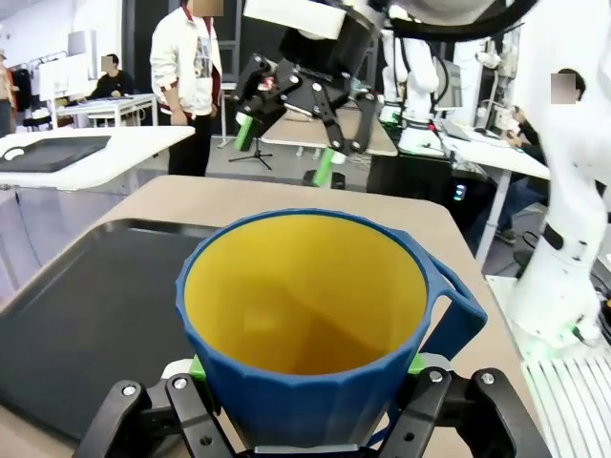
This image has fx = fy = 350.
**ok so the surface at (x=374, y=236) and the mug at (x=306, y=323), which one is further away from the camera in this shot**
The mug at (x=306, y=323).

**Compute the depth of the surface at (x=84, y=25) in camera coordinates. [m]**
3.841 metres.

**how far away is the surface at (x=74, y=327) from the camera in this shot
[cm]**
29.4 centimetres.

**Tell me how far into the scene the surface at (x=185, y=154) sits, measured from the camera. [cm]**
183.2 centimetres.

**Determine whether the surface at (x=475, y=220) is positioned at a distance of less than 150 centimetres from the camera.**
Nope.

